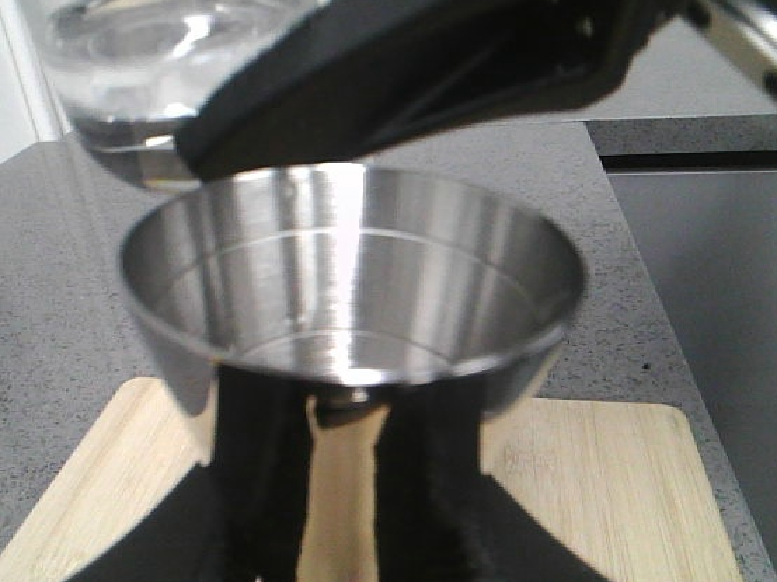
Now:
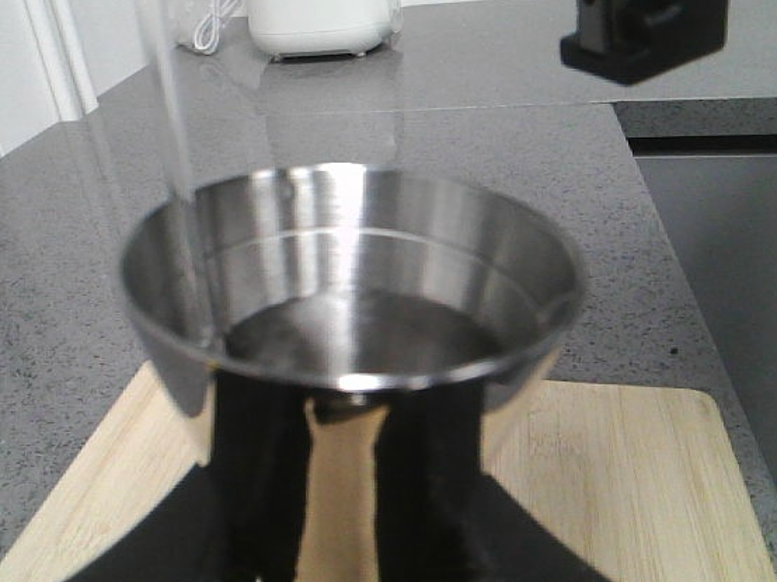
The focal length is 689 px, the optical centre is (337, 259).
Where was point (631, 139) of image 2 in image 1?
[604, 157]
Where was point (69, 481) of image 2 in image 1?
[45, 507]
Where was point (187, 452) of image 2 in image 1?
[164, 475]
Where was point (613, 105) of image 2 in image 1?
[586, 124]
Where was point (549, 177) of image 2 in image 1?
[524, 195]
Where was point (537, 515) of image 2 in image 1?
hidden
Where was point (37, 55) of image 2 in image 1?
[14, 76]
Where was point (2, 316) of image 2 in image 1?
out of view
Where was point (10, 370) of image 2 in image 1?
out of view
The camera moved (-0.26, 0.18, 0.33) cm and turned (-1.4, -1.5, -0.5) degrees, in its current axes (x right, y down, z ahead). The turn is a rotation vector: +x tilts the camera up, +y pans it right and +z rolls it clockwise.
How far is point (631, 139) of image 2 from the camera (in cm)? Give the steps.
Match in image 1: (604, 157)
Lens distortion: small
Without the rotation = (604, 157) rotated by (1.4, 1.5, 0.5) degrees = (627, 141)
Disparity in x = 627 - 631 = -4 px, too small to triangulate
Estimated depth ≈ 73.6 cm
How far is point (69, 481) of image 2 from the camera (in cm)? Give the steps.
Match in image 1: (45, 507)
Lens distortion: small
Without the rotation = (45, 507) rotated by (1.4, 1.5, 0.5) degrees = (66, 483)
Disparity in x = 66 - 69 = -3 px, too small to triangulate
Estimated depth ≈ 30.1 cm
